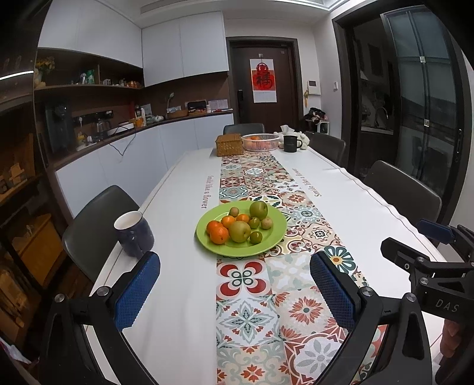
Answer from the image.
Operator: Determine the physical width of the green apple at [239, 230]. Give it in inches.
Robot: 1.9 inches.
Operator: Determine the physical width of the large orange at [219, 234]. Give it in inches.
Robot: 1.6 inches.
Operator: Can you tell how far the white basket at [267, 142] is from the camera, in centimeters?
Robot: 110.1 centimeters.
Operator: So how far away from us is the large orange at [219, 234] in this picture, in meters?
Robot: 0.384 meters.
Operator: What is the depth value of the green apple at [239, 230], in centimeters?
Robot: 39.1 centimeters.
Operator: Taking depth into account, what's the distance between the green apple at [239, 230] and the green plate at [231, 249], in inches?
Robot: 1.7 inches.
